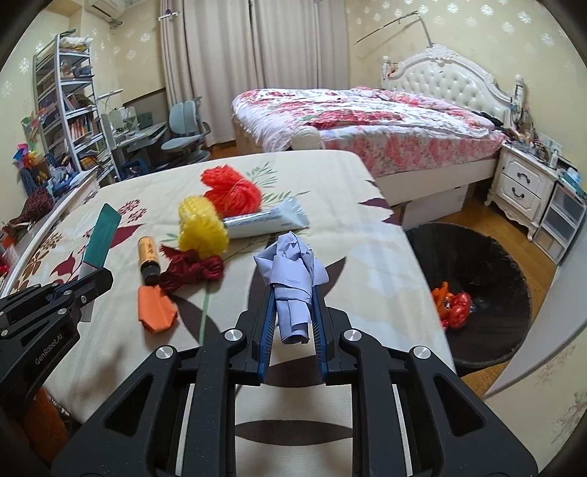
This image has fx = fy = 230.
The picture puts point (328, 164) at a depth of 39.9 cm.
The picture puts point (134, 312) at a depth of 17.1 cm.
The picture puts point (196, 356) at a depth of 6.9 cm.
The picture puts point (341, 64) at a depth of 252.9 cm.
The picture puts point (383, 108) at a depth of 97.8 cm.
